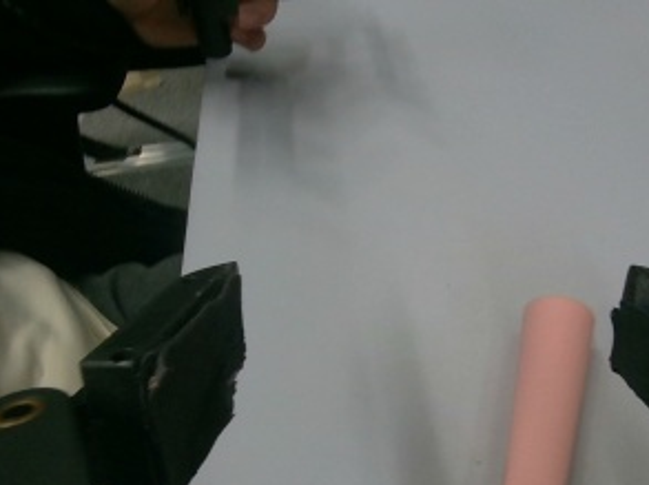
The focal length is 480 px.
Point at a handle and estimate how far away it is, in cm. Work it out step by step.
Pixel: (548, 408)
Opposite edges: (514, 412), (578, 420)
Size in the image = √((578 − 514)² + (420 − 412)²) = 64 px
True size ≈ 2.4 cm
Distance from the camera = focal length × true size / size in the image = 480 × 2.4 / 64 = 18.0 cm
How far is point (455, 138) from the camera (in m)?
0.323
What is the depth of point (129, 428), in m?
0.063
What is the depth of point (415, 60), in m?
0.386
